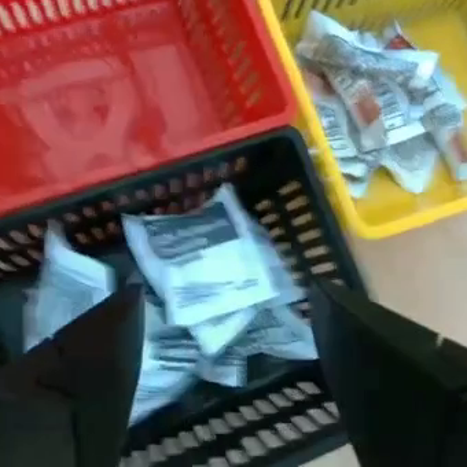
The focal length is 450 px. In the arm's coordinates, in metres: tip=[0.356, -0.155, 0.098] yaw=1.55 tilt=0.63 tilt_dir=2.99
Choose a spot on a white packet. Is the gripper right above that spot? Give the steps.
White packet: pixel (195, 249)
Spot straight below the gripper: (194, 315)
Error right in the image: about 0.000 m
Error up in the image: about 0.026 m
Image right, in the arm's axes = (cos(yaw), sin(yaw)) = (cos(1.55), sin(1.55)) = (0.021, 1.000)
Image up, in the arm's axes = (-sin(yaw), cos(yaw)) = (-1.000, 0.021)
Move = error right * image right + error up * image up = 0.000 * (0.021, 1.000) + 0.026 * (-1.000, 0.021) = (-0.026, 0.001) m
Goal = tip + move = (0.356, -0.155) + (-0.026, 0.001) = (0.330, -0.154) m
Length of the move = sqrt((-0.026)^2 + 0.001^2) = 0.026 m
Lined up (within 0.02 m)? 0.026 >= 0.02, so no
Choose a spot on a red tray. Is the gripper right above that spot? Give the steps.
Red tray: pixel (41, 81)
Spot straight below the gripper: (194, 315)
Error right in the image: about -0.072 m
Error up in the image: about 0.113 m
Image right, in the arm's axes = (cos(yaw), sin(yaw)) = (cos(1.55), sin(1.55)) = (0.021, 1.000)
Image up, in the arm's axes = (-sin(yaw), cos(yaw)) = (-1.000, 0.021)
Move = error right * image right + error up * image up = -0.072 * (0.021, 1.000) + 0.113 * (-1.000, 0.021) = (-0.115, -0.070) m
Goal = tip + move = (0.356, -0.155) + (-0.115, -0.070) = (0.241, -0.225) m
Length of the move = sqrt((-0.115)^2 + (-0.070)^2) = 0.135 m
Lined up (within 0.02 m)? 0.135 >= 0.02, so no
